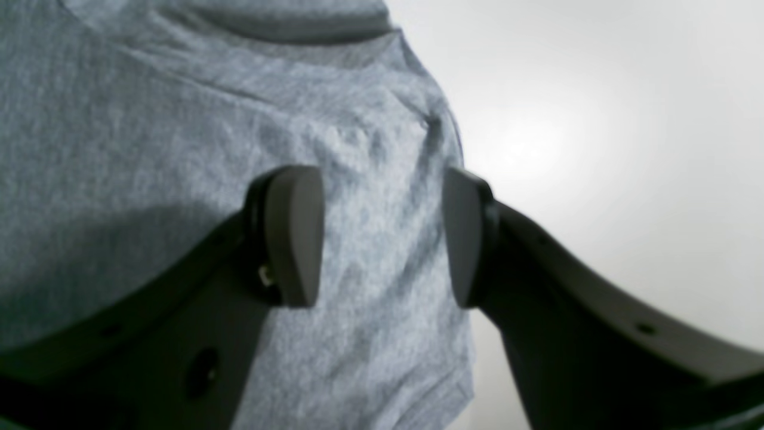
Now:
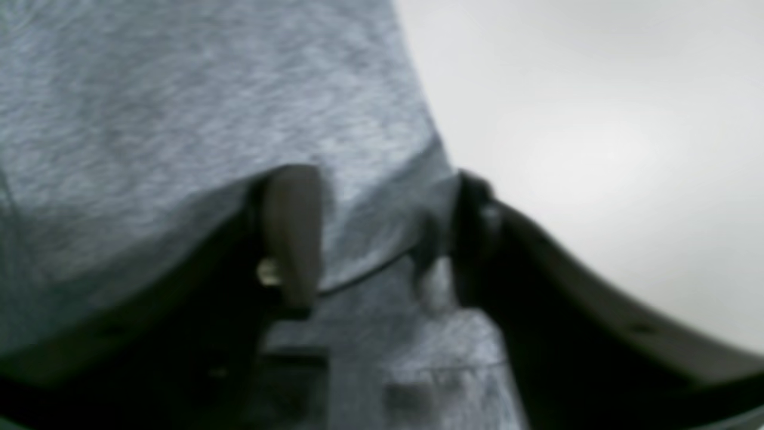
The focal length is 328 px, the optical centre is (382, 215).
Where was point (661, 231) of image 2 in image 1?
[494, 81]
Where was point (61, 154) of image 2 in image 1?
out of view
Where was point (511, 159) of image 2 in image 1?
[410, 15]
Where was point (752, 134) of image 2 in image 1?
[551, 37]
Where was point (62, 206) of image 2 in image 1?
out of view
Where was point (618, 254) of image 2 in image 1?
[468, 89]
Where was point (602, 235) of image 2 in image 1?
[460, 75]
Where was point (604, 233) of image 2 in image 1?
[462, 74]
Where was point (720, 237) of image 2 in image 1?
[528, 94]
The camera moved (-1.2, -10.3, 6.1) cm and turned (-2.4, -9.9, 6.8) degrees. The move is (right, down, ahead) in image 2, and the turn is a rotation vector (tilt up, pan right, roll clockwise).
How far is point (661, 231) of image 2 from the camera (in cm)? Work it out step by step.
Match in image 1: (494, 81)
Lens distortion: small
Without the rotation = (494, 81) rotated by (2.4, 9.9, -6.8) degrees = (545, 37)
Disparity in y = 37 - 231 = -194 px
Pixels from centre = 37 - 215 = -178 px
Depth = (focal length × move down - pixels from centre × move ahead) / disparity = (328 × (-10.3) - (-178) × 6.1) / (-194) = (-3378.4 - (-1085.8)) / (-194) = -2292.6 / (-194) = 11.8 cm
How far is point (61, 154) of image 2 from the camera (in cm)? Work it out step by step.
Match in image 1: out of view, so can't triangulate
Depth by eye ≈ 9.8 cm
